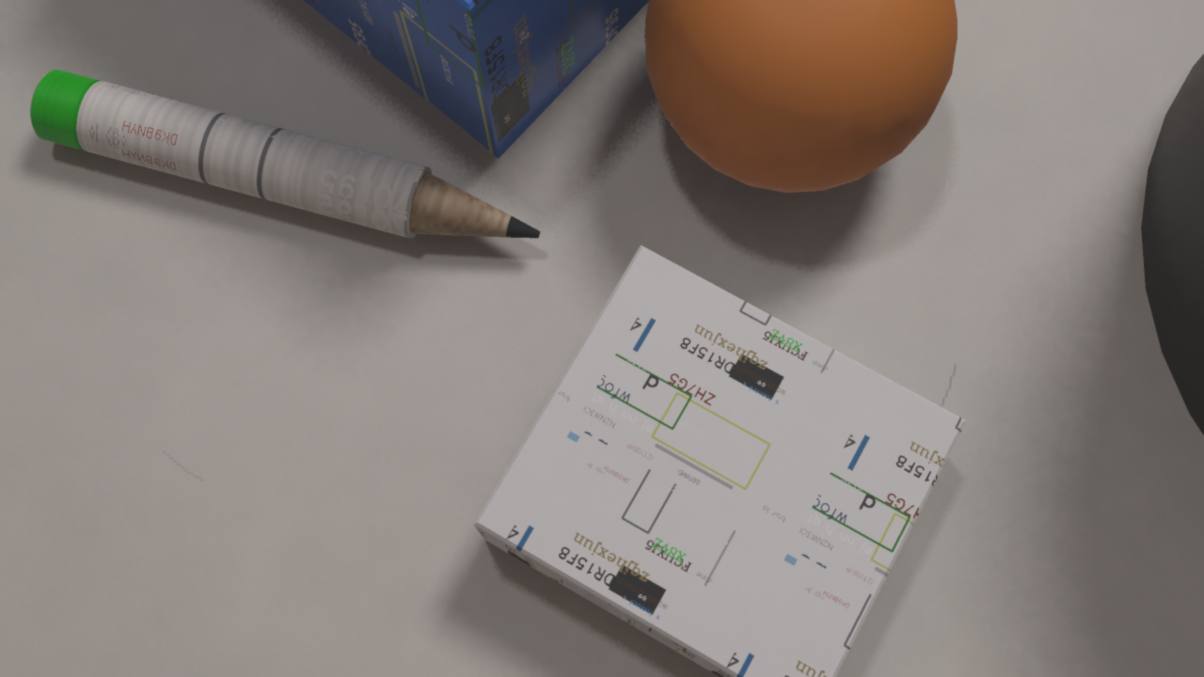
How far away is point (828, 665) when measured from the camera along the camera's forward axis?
0.289 m

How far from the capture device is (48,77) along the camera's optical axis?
0.340 metres

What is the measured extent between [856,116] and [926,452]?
3.06 inches

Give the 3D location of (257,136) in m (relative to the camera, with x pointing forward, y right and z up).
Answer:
(0.335, -0.087, 0.051)

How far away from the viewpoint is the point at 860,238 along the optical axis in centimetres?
34.7

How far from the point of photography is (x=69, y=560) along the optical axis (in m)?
0.325

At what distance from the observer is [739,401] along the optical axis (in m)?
0.305

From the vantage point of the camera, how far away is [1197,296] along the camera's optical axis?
12.36 inches

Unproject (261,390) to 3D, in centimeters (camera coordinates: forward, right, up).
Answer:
(33.6, -8.6, -1.3)

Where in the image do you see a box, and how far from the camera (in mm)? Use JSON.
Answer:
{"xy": [720, 478], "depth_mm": 300}

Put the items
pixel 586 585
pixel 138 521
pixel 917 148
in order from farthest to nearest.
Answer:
pixel 917 148 → pixel 138 521 → pixel 586 585

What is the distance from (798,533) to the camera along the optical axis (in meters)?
0.297

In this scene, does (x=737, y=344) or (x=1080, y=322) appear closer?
(x=737, y=344)

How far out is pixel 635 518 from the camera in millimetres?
298

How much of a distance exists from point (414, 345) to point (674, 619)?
0.100 meters

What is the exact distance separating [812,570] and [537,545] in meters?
0.061

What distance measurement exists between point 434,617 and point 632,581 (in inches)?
2.21

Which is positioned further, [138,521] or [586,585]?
[138,521]
